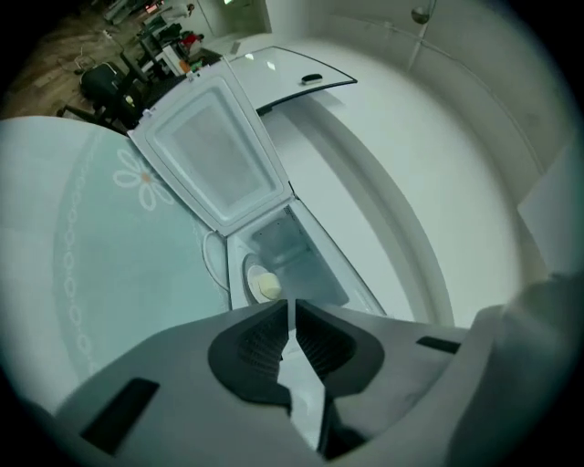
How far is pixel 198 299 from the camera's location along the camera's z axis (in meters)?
0.20

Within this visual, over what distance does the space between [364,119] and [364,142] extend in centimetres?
21.3

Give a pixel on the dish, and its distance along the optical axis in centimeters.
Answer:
[265, 285], 32.3 centimeters

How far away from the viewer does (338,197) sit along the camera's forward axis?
0.75 metres

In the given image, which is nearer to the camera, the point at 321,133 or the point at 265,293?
the point at 265,293

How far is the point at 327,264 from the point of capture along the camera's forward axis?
0.24 m

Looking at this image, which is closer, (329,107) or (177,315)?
(177,315)

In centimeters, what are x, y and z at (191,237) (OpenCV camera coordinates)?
(-22.6, 1.2, 26.8)

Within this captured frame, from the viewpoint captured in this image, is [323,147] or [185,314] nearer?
[185,314]

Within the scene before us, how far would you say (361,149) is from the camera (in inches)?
25.39

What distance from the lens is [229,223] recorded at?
1.178 feet

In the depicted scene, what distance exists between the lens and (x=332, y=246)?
24.9cm

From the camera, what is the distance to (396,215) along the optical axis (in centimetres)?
67.2

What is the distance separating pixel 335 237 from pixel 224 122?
2.194 feet

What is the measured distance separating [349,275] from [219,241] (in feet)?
1.11

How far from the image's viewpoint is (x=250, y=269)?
330 mm

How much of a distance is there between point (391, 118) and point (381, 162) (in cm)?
43.2

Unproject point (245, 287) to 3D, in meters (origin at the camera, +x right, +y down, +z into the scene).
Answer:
(-0.103, 0.121, 0.278)
